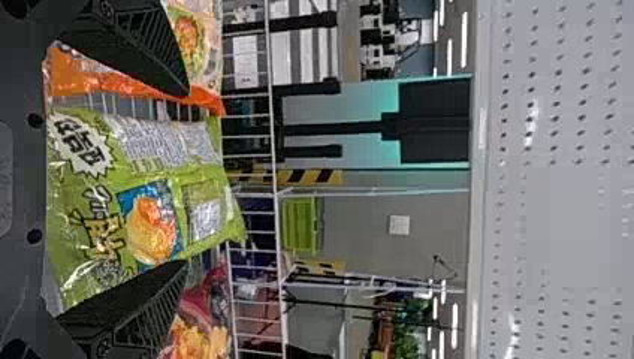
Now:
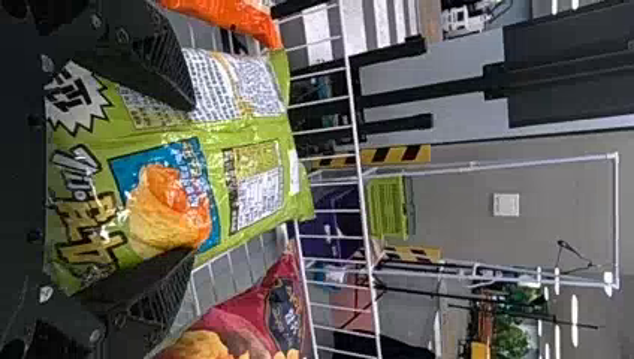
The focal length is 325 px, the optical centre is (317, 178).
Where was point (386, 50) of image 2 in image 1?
[306, 85]
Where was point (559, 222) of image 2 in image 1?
[437, 240]
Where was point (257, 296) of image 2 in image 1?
[202, 291]
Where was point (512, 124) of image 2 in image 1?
[403, 160]
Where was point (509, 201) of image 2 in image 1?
[402, 222]
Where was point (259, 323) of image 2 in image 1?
[204, 307]
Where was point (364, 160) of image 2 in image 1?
[281, 180]
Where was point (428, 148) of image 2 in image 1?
[339, 173]
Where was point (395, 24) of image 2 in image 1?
[318, 55]
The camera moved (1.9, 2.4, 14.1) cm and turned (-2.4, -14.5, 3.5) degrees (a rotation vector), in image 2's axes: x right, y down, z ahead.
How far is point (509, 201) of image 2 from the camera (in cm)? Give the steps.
In image 1: (402, 222)
Lens distortion: small
Corrected for the turn = (402, 222) rotated by (2.4, 14.5, -3.5) degrees = (500, 204)
Disparity in x = 500 - 509 = -9 px, too small to triangulate
Depth by eye: about 171.8 cm
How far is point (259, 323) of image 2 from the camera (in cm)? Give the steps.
In image 1: (204, 307)
Lens distortion: small
Corrected for the turn = (204, 307) rotated by (2.4, 14.5, -3.5) degrees = (298, 289)
Disparity in x = 298 - 259 = 39 px
Pixels from centre = 298 - 317 = -19 px
Depth = (focal length * move right - pixels from centre * move ahead) / disparity = (325 * 1.9 - (-19) * 14.1) / 39 = (617.5 - (-267.9)) / 39 = 885.4 / 39 = 22.7 cm
